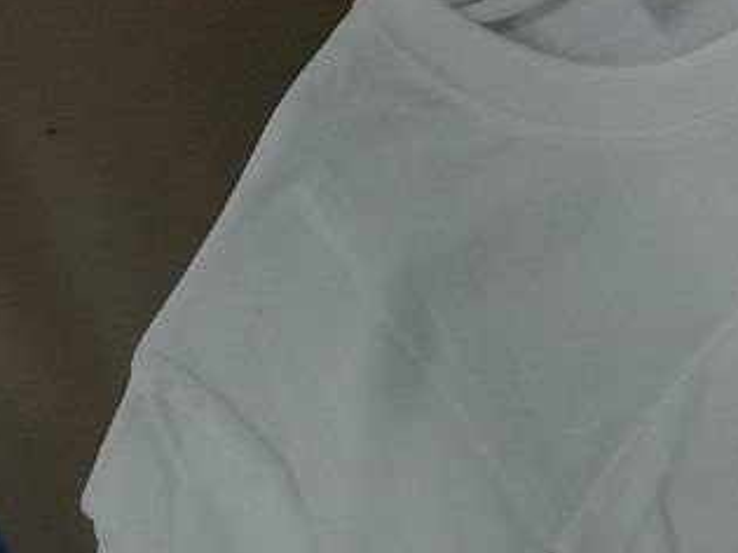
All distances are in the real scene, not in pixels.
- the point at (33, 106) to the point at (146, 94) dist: 6.0 centimeters
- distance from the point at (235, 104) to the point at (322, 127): 4.1 centimeters
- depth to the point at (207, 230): 40.7 centimeters
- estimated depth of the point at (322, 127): 37.8 centimeters
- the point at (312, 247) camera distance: 38.3 centimeters
